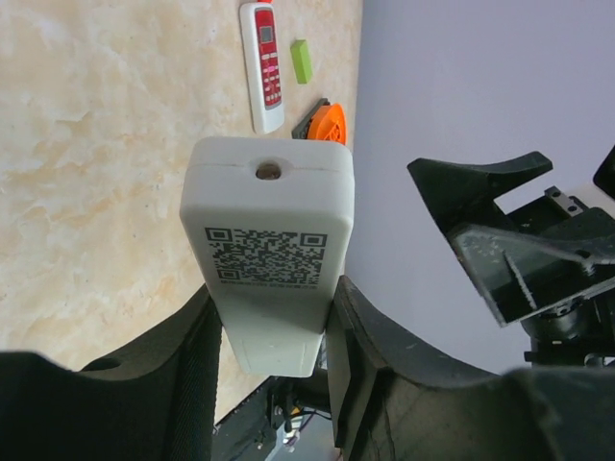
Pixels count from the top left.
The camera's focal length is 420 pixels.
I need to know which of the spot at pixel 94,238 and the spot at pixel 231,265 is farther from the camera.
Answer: The spot at pixel 94,238
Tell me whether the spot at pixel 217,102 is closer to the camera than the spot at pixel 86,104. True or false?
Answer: False
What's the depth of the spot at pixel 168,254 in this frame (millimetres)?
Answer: 353 millimeters
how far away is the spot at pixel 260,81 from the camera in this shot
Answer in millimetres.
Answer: 440 millimeters
